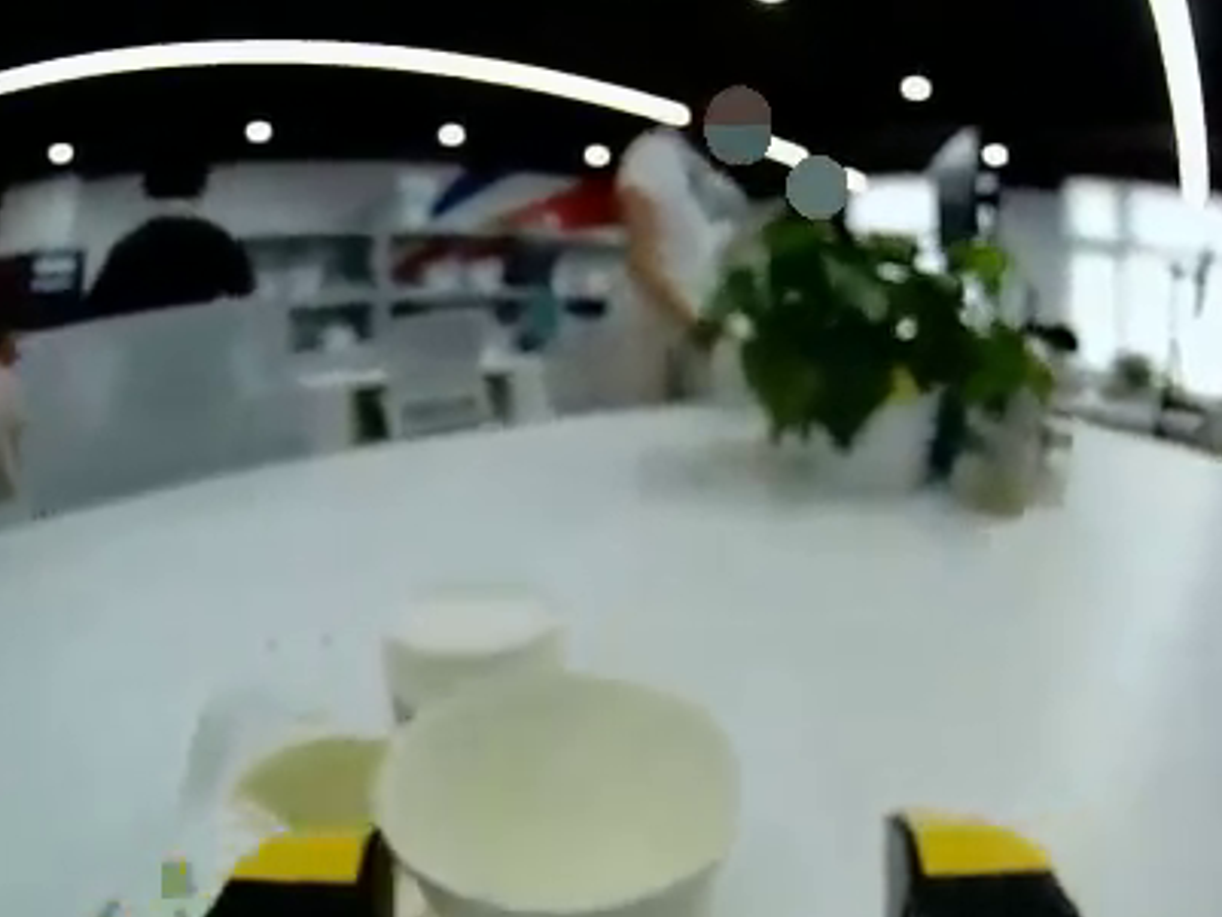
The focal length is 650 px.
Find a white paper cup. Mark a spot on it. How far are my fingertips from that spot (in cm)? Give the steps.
Where the fingertips would meet: pixel (603, 801), depth ≈ 12.4 cm
White paper cup: pixel (461, 638), depth ≈ 17.3 cm
Forward = object depth - fingertip depth = 17.3 - 12.4 = 4.9 cm
Right of the fingertips ≈ -4.0 cm
Down from the fingertips ≈ -2.7 cm
Straight-line distance = √(forward² + right² + down²) = √(4.9² + (-4.0)² + (-2.7)²) = 6.9 cm
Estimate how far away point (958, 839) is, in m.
0.082
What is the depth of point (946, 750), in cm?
24.4
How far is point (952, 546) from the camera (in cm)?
49.3
